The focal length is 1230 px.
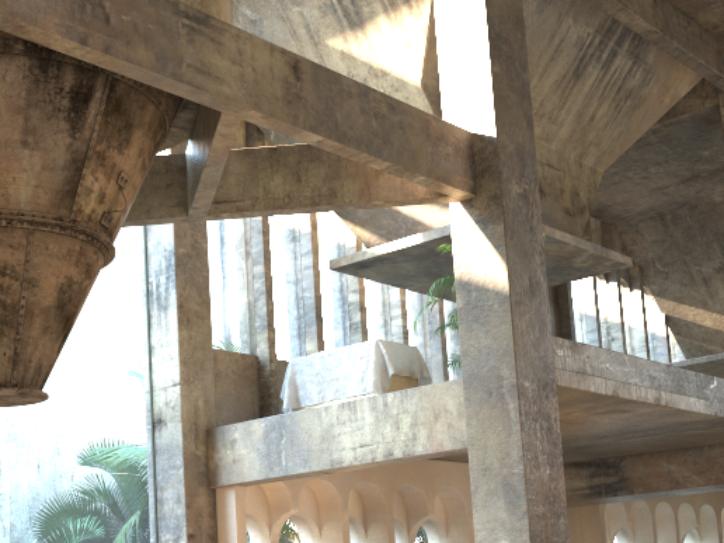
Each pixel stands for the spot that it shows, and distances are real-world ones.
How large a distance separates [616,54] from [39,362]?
398 inches

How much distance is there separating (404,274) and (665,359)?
10.2 metres

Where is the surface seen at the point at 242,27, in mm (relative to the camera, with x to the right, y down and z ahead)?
(-1503, -3001, 15772)

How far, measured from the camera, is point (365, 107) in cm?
1109

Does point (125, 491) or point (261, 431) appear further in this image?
point (125, 491)

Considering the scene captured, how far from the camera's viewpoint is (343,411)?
1336 cm

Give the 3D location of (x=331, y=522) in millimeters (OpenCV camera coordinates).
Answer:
(-389, 3271, 15849)

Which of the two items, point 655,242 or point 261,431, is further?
point 655,242

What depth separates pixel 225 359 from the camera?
1533 cm

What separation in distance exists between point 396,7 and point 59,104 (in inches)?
240

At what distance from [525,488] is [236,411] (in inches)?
198

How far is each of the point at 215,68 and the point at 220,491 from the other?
21.1ft

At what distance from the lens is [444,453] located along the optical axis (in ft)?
41.4

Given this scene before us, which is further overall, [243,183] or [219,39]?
[243,183]

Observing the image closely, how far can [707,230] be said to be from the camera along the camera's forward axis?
23.7 meters

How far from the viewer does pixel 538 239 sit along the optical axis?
490 inches

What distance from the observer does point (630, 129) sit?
59.9ft

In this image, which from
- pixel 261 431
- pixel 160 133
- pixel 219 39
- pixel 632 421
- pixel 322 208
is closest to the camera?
pixel 219 39

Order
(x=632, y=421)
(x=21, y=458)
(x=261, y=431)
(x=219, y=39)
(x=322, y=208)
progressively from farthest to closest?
1. (x=21, y=458)
2. (x=632, y=421)
3. (x=261, y=431)
4. (x=322, y=208)
5. (x=219, y=39)

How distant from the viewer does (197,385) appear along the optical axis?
14711 millimetres

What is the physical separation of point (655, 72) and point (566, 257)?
3355 millimetres

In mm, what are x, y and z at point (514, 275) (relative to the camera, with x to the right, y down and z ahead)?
(1446, 53, 11936)

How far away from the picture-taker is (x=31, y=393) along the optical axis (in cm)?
979
